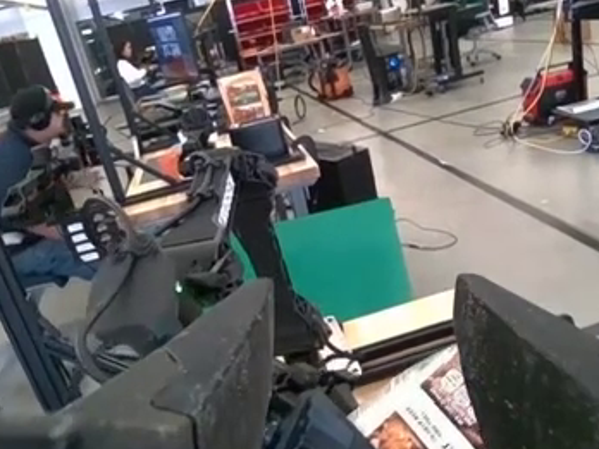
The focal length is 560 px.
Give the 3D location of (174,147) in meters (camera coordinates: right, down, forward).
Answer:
(-0.571, -0.356, 2.550)

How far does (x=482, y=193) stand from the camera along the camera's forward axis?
3.740 m

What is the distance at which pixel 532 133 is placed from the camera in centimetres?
465.2

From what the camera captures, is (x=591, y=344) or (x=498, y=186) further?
(x=498, y=186)

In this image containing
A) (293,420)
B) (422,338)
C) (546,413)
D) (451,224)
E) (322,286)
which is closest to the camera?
(546,413)

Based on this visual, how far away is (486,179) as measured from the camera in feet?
12.950

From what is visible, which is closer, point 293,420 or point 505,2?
point 293,420

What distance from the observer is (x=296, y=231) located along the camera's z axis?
2071 mm

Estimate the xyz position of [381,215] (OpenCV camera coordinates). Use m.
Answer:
(0.308, -0.034, 2.100)

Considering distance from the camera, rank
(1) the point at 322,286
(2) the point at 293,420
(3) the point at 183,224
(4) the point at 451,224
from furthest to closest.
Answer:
(4) the point at 451,224 → (1) the point at 322,286 → (3) the point at 183,224 → (2) the point at 293,420

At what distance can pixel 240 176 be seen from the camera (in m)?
0.623

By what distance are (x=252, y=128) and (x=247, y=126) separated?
0.075ft

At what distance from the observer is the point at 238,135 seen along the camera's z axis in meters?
2.342

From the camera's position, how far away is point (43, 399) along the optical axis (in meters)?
0.799

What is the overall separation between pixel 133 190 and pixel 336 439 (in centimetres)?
208.8

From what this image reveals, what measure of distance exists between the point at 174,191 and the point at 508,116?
3.897m

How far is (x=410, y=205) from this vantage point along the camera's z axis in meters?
3.810

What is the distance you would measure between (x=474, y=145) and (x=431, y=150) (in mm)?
377

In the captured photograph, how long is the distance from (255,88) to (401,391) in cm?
258.9

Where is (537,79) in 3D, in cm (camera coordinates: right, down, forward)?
(201.9, -122.6, 466.3)

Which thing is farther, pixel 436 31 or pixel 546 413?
pixel 436 31

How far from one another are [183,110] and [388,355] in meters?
2.271

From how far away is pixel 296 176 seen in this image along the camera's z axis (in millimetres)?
2161
